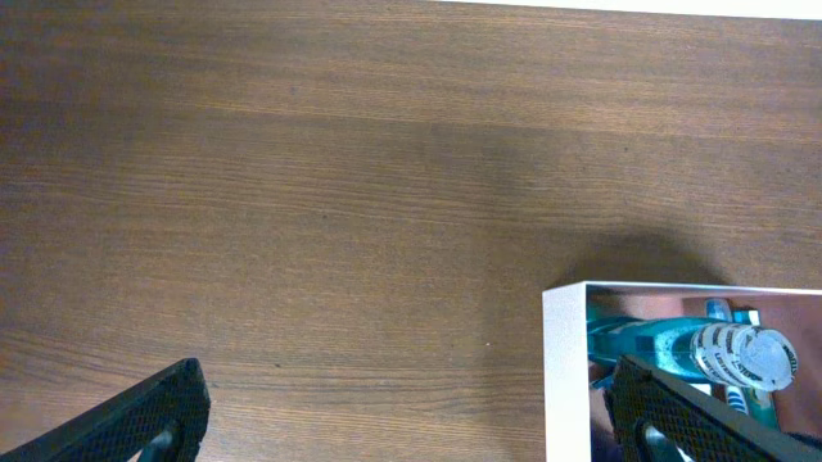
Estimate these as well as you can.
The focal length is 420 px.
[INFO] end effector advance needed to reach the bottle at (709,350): 10.4cm.
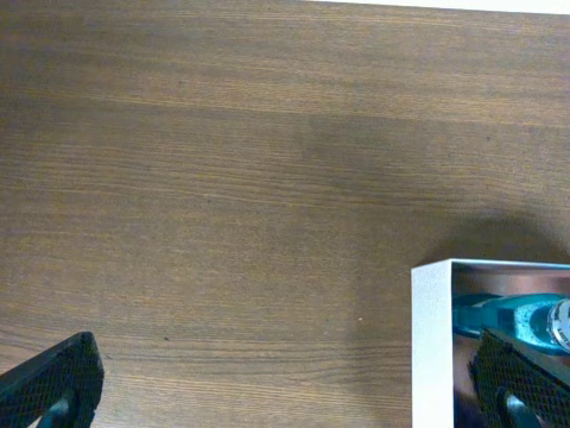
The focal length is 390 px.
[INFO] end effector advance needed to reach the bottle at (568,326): 10.2cm.
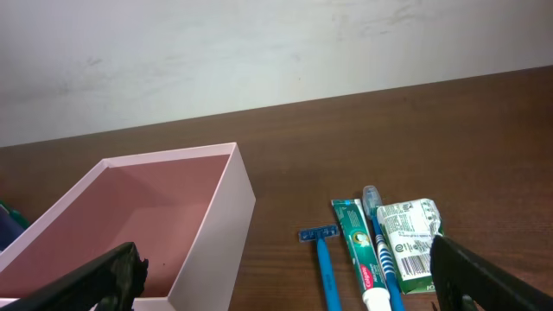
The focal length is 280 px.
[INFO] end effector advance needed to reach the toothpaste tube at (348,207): 19.1cm.
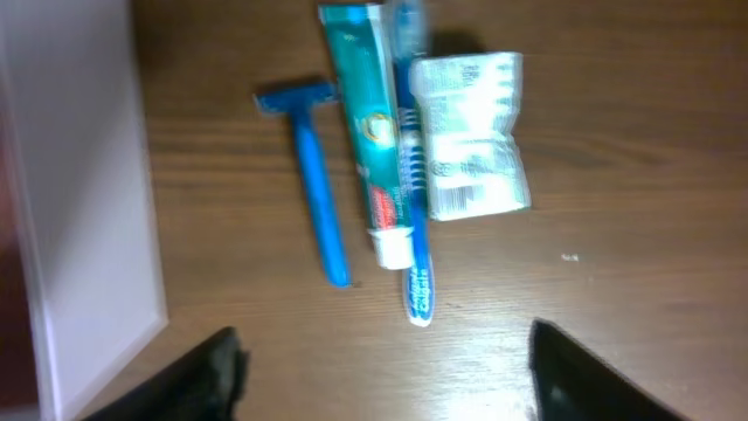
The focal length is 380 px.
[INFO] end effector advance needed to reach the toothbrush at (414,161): 13.3cm.
